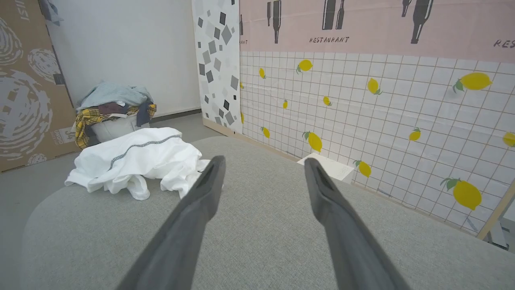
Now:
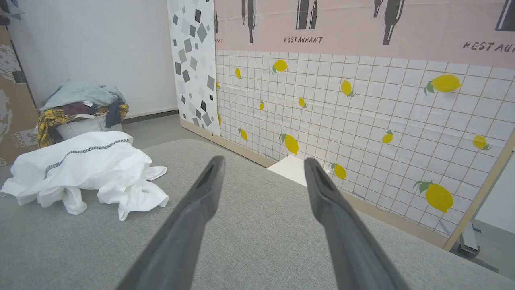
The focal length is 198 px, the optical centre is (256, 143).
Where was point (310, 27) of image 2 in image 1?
[337, 27]
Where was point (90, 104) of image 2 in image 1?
[123, 104]
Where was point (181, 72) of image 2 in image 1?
[204, 73]
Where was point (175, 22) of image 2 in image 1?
[200, 25]
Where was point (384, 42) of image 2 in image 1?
[413, 41]
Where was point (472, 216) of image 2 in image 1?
[501, 214]
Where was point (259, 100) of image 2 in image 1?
[283, 99]
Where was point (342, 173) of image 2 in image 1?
[366, 170]
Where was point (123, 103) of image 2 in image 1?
[151, 103]
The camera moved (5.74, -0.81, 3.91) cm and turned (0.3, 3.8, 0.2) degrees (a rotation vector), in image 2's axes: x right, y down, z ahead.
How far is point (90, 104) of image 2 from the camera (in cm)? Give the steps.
Match in image 1: (123, 104)
Lens distortion: too large to triangulate
Depth: about 114.8 cm
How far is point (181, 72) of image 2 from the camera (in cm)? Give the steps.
Match in image 1: (204, 73)
Lens distortion: small
Without the rotation = (204, 73) rotated by (-0.3, -3.8, -0.2) degrees = (190, 73)
Shift in x = 190 - 181 = 9 px, too small to triangulate
Depth: about 145.7 cm
